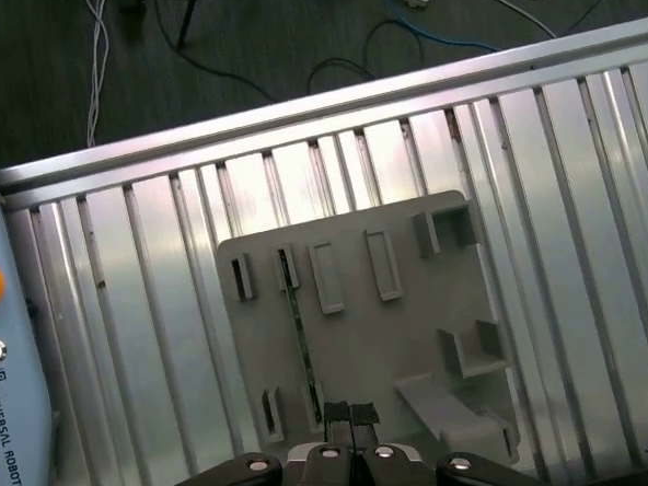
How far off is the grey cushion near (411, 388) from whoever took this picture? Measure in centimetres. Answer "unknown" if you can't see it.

unknown

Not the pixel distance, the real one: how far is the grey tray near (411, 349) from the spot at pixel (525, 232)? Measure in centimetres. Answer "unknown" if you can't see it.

14.0 cm

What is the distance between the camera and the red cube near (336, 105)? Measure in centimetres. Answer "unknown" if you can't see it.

unknown

